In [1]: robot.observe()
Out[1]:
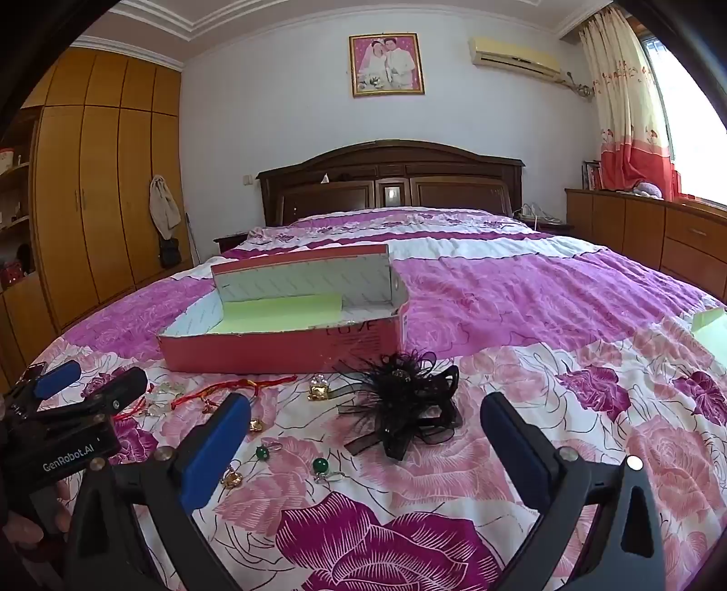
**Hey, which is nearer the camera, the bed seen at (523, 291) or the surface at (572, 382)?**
The surface at (572, 382)

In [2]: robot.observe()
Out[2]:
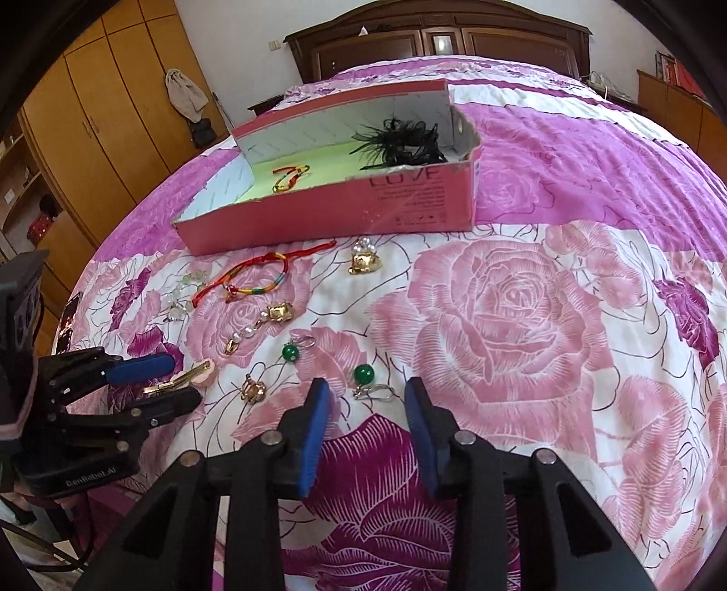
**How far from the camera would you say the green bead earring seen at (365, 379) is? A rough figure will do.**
Around 12 cm

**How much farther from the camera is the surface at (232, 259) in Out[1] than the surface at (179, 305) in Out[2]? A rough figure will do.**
71 cm

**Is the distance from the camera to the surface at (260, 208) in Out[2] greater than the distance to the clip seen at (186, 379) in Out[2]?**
Yes

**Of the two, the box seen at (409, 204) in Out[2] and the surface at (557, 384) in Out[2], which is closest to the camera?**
The surface at (557, 384) in Out[2]

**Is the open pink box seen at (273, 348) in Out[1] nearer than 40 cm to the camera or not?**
Yes

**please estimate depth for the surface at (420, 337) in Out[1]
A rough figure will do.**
Around 29 cm

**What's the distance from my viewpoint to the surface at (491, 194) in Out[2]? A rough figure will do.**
Around 19 cm

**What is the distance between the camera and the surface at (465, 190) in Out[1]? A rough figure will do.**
Around 175 cm

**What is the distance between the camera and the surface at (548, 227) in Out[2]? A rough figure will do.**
Around 16 cm

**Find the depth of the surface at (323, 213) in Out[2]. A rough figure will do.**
Around 18 cm

